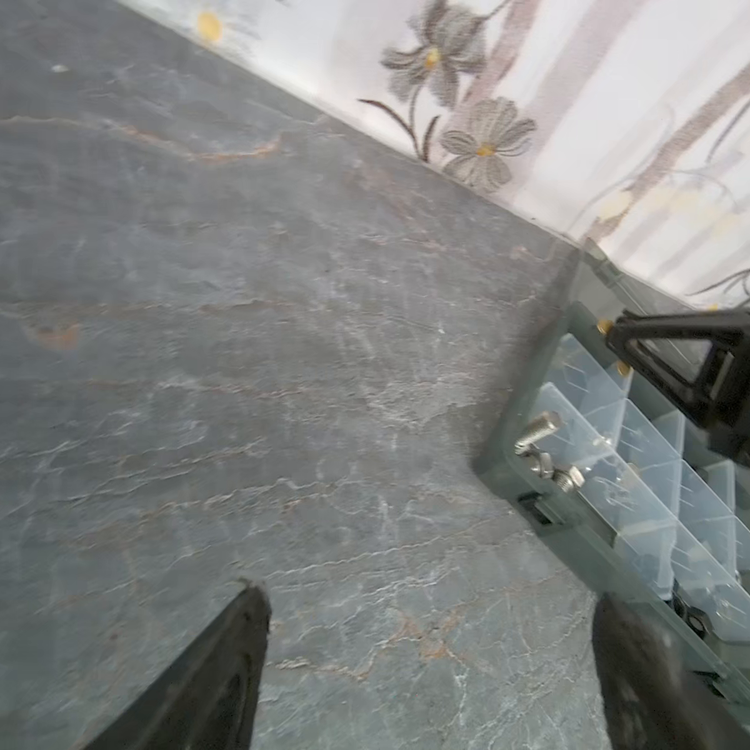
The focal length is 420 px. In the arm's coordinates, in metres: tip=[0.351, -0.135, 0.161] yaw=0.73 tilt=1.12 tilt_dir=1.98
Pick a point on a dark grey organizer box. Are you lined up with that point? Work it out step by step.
Dark grey organizer box: pixel (594, 560)
Spot straight below the gripper: (264, 630)
Offset right in the image ~ 0.207 m
Offset up in the image ~ 0.040 m
Image right, in the arm's axes = (cos(yaw), sin(yaw)) = (cos(0.73), sin(0.73)) = (0.745, 0.667)
Image up, in the arm's axes = (-sin(yaw), cos(yaw)) = (-0.667, 0.745)
Move = offset right * image right + offset up * image up = 0.207 * (0.745, 0.667) + 0.040 * (-0.667, 0.745) = (0.128, 0.168) m
Target = tip + move = (0.351, -0.135) + (0.128, 0.168) = (0.479, 0.033) m
Distance to move = sqrt(0.128**2 + 0.168**2) = 0.211 m
Lined up (within 0.02 m)? 0.211 >= 0.02, so no
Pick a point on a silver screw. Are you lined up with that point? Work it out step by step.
Silver screw: pixel (544, 425)
Spot straight below the gripper: (264, 630)
Offset right in the image ~ 0.159 m
Offset up in the image ~ 0.117 m
Image right, in the arm's axes = (cos(yaw), sin(yaw)) = (cos(0.73), sin(0.73)) = (0.745, 0.667)
Image up, in the arm's axes = (-sin(yaw), cos(yaw)) = (-0.667, 0.745)
Move = offset right * image right + offset up * image up = 0.159 * (0.745, 0.667) + 0.117 * (-0.667, 0.745) = (0.040, 0.193) m
Target = tip + move = (0.351, -0.135) + (0.040, 0.193) = (0.391, 0.058) m
Distance to move = sqrt(0.040**2 + 0.193**2) = 0.197 m
Lined up (within 0.02 m)? 0.197 >= 0.02, so no
